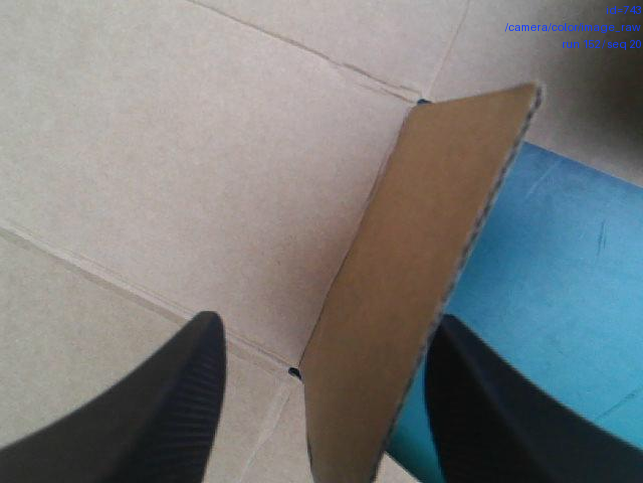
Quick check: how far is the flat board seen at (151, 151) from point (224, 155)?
2.8 cm
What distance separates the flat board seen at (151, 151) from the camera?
17.9 cm
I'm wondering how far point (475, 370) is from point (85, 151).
15.7 cm
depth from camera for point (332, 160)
16.6 cm
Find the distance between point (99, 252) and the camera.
19.2 cm
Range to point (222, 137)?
17.2 cm
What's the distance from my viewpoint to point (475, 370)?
9.2 cm
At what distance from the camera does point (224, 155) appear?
17.3 cm
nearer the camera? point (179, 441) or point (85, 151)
point (179, 441)
